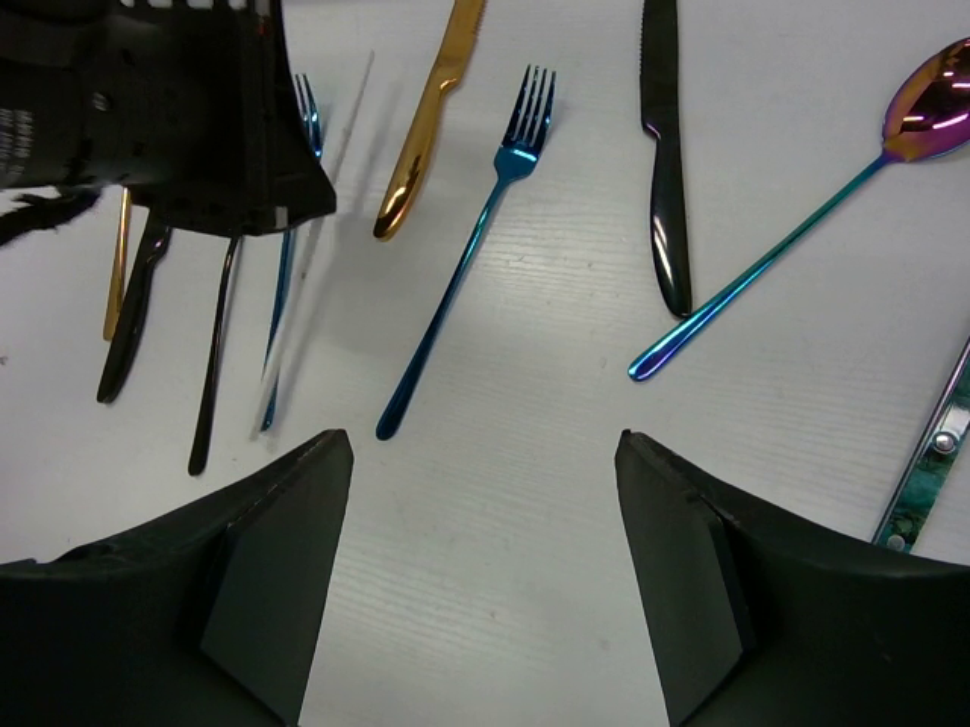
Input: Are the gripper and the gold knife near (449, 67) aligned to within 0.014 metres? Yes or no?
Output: no
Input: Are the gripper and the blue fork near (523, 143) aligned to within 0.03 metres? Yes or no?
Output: no
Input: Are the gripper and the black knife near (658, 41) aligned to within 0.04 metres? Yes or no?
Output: no
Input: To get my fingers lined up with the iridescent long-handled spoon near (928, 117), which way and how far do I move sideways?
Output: right by 0.191 metres
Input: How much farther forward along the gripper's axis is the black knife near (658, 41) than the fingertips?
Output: 0.246 metres
